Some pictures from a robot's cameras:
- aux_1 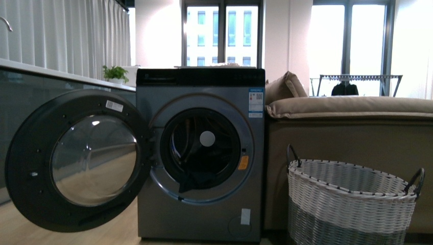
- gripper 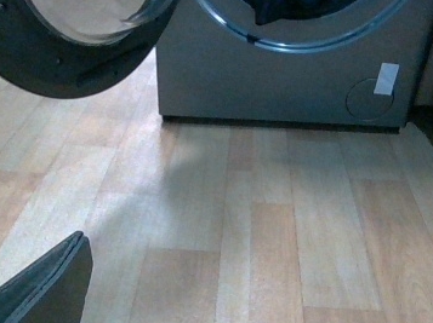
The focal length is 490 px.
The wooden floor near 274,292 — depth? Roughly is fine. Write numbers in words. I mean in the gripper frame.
Seven hundred eighty-six millimetres.

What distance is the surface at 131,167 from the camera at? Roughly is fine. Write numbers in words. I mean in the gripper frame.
One thousand fifty millimetres.

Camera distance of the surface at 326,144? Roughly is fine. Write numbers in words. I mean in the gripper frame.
One thousand one hundred fifty-five millimetres.

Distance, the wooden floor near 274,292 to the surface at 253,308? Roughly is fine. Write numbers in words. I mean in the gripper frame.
Fifty millimetres.

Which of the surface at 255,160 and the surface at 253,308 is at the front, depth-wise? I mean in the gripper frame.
The surface at 253,308.

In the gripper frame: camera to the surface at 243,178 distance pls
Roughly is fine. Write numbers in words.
One thousand thirty-four millimetres.

